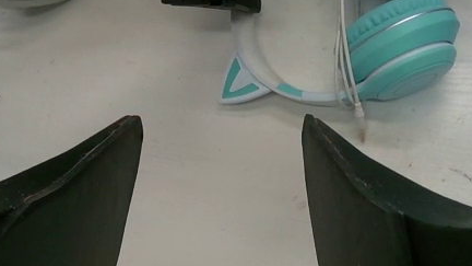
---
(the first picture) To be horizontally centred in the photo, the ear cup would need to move left.
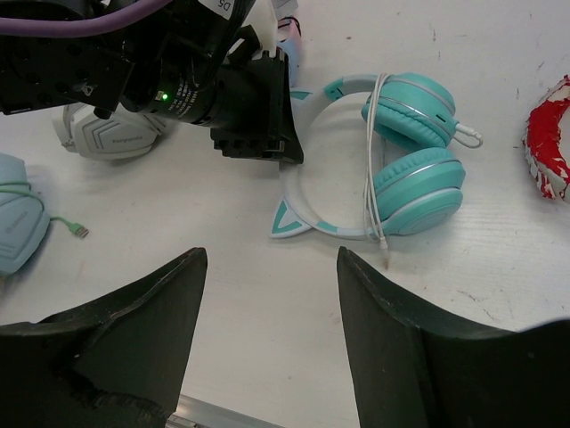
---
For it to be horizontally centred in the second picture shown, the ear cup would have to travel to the left.
